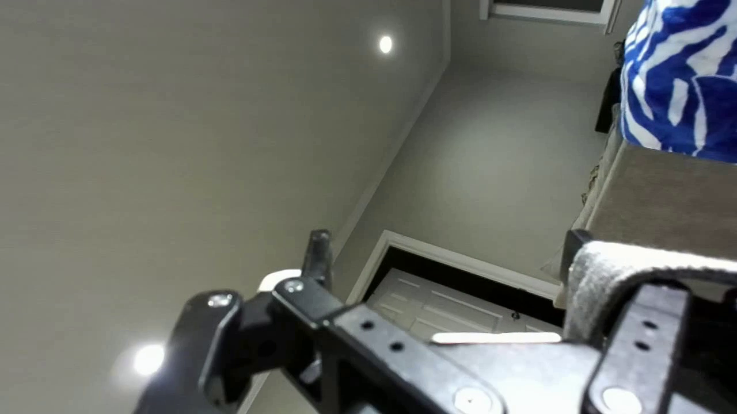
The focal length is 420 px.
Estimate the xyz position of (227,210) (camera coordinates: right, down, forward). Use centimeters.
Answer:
(-77.7, 1.6, 227.5)

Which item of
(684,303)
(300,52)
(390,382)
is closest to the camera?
(390,382)

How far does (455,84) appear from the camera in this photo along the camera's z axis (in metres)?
4.520

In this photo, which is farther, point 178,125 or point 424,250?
point 424,250

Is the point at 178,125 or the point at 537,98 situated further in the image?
the point at 537,98

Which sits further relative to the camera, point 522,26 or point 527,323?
point 522,26

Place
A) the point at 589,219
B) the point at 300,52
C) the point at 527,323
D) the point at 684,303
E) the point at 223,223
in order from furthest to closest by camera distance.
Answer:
the point at 527,323, the point at 300,52, the point at 223,223, the point at 589,219, the point at 684,303

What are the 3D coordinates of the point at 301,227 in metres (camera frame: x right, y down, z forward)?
(-0.497, 0.145, 3.028)

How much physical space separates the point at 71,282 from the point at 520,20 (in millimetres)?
4076

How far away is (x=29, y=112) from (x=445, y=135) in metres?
3.356

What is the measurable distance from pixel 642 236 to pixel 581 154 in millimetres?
2527

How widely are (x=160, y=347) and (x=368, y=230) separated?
1.925m

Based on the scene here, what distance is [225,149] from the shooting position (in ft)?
7.003

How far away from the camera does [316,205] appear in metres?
3.115

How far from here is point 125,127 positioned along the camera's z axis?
5.327 feet

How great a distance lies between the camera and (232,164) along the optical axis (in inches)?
86.74

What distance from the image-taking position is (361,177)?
363.9 centimetres

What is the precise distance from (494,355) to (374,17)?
3289 millimetres

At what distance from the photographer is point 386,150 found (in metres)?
3.944

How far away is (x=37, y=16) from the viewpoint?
4.176 ft

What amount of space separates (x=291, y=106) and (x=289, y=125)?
0.111 metres

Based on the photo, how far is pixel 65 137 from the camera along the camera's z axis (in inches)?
56.76

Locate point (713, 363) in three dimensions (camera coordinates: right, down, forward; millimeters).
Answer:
(92, 42, 113)
